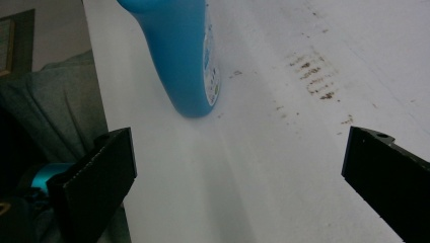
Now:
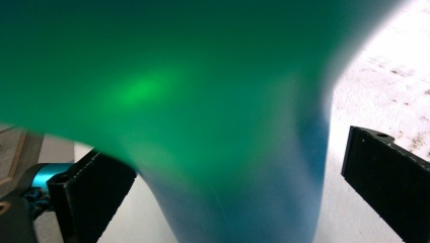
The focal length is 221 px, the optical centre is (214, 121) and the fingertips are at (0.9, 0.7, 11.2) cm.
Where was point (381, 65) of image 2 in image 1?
[309, 7]
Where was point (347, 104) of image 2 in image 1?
[274, 32]
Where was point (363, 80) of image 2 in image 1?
[292, 17]
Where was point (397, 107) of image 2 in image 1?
[301, 38]
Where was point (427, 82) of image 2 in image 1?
[328, 24]
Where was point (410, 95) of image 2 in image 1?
[314, 32]
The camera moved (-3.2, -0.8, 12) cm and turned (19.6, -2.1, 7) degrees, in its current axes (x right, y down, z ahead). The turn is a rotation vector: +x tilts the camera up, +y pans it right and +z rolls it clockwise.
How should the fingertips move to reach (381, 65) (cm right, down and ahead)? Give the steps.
Same point in image 1: (309, 7)
Lens distortion: small
With the camera's turn undone = (309, 7) rotated by (-19.6, 2.1, -7) degrees = (299, 80)
Parallax in x = 299 - 381 = -82 px
Pixels from centre = 299 - 214 = 85 px
Depth = (focal length * move right - pixels from centre * move ahead) / parallax = (221 * (-3.2) - 85 * 12) / (-82) = (-707.2 - 1020) / (-82) = -1727.2 / (-82) = 21.1 cm
Right of the camera ~ 16.1 cm
Down from the camera ~ -5.4 cm
From the fingertips = (right, down, depth) - fingertips = (16.1, -5.4, 21.1) - (0.9, 0.7, 11.2) = (15.2, -6.1, 9.9) cm
Between the fingers? no
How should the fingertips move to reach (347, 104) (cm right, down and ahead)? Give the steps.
Same point in image 1: (274, 32)
Lens distortion: small
With the camera's turn undone = (274, 32) rotated by (-19.6, 2.1, -7) degrees = (272, 105)
Parallax in x = 272 - 347 = -75 px
Pixels from centre = 272 - 214 = 58 px
Depth = (focal length * move right - pixels from centre * move ahead) / parallax = (221 * (-3.2) - 58 * 12) / (-75) = (-707.2 - 696) / (-75) = -1403.2 / (-75) = 18.7 cm
Right of the camera = (x - centre x) * depth / focal length = (347 - 214) * 18.7 / 221 = 11.3 cm
Down from the camera = (y - centre y) * depth / focal length = (104 - 121) * 18.7 / 221 = -1.4 cm
From the fingertips = (right, down, depth) - fingertips = (11.3, -1.4, 18.7) - (0.9, 0.7, 11.2) = (10.4, -2.1, 7.5) cm
Between the fingers? no
